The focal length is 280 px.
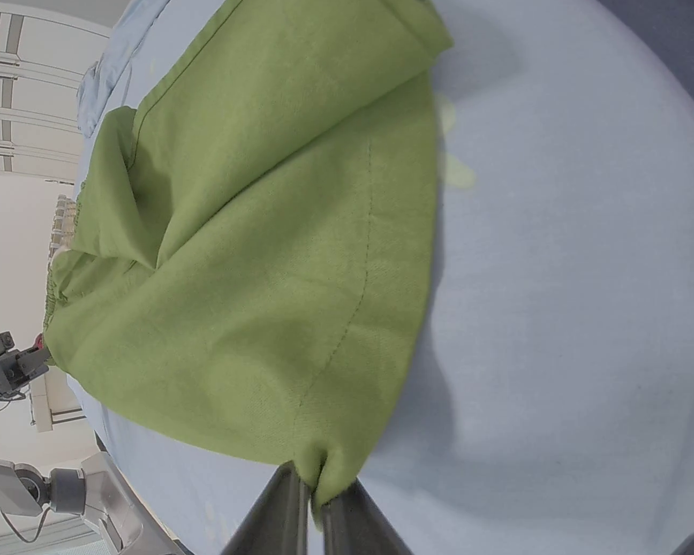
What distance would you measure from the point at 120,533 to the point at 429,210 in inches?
20.63

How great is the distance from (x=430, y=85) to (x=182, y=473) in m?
0.25

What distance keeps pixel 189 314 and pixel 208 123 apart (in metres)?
0.10

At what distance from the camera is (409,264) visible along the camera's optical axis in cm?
7.9

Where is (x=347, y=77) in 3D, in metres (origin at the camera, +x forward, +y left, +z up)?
(0.076, -0.002, 0.060)

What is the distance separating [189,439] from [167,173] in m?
0.15

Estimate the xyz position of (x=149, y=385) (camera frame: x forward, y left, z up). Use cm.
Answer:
(12.5, 11.2, -5.9)

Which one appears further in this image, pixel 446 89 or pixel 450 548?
pixel 446 89

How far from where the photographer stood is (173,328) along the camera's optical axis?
0.396ft

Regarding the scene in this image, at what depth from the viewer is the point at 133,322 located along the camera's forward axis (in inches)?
5.10

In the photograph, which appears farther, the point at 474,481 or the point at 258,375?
the point at 258,375

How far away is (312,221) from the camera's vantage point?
0.10m

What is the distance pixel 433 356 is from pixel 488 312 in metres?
0.02

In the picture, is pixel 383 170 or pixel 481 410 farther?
pixel 383 170

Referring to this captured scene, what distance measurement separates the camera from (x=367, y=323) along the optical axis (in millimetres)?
83

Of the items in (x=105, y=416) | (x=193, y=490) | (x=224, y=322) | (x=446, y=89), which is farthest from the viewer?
(x=105, y=416)

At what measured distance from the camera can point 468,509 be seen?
2.27 inches

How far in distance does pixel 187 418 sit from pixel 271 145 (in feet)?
0.42

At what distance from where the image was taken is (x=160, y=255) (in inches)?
5.05

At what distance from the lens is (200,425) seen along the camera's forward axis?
0.349ft

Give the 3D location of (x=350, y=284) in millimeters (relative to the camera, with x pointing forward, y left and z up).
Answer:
(88, -1, -2)

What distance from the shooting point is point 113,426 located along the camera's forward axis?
0.25 meters

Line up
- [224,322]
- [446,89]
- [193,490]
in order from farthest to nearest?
[193,490]
[224,322]
[446,89]
